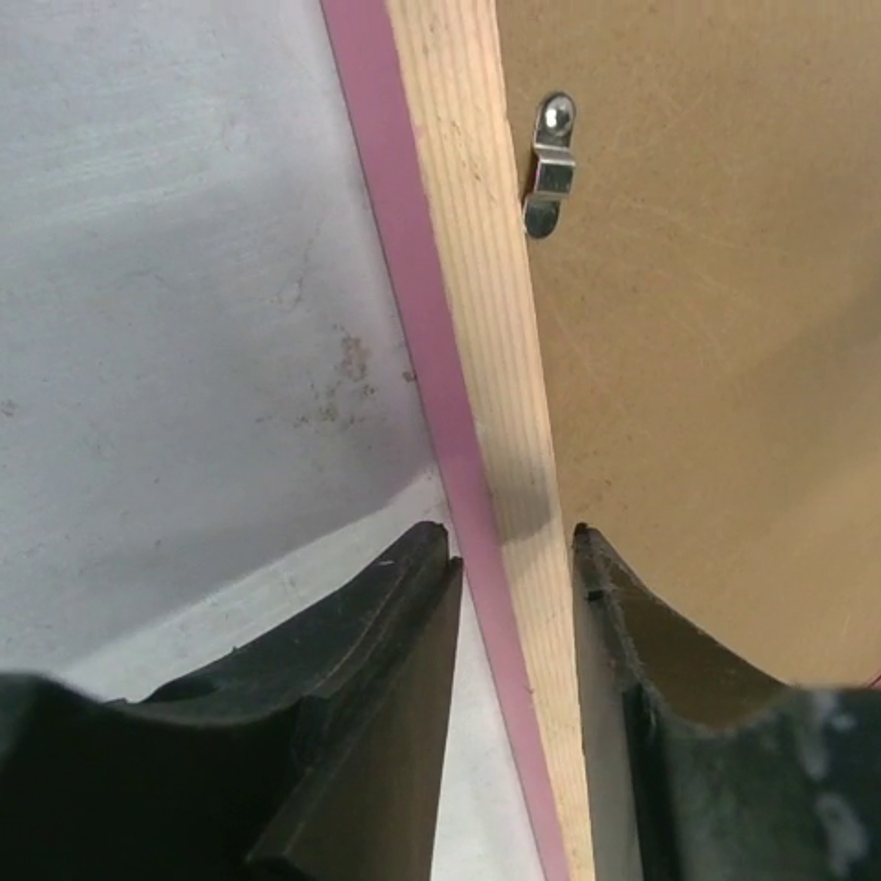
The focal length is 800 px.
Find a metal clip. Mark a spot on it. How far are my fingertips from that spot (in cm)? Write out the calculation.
Where the fingertips would meet: at (509, 541), depth ≈ 14.9 cm
Metal clip: at (549, 188), depth ≈ 13.6 cm
Forward = object depth − fingertip depth = 13.6 − 14.9 = -1.3 cm
Right of the fingertips ≈ 0.7 cm
Down from the fingertips ≈ -6.2 cm
Distance = √(forward² + right² + down²) = √((-1.3)² + 0.7² + (-6.2)²) = 6.4 cm
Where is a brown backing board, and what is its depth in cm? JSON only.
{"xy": [858, 160], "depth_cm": 18.9}
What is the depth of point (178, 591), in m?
0.140
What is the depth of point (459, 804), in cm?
23.1
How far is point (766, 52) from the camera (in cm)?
15.5
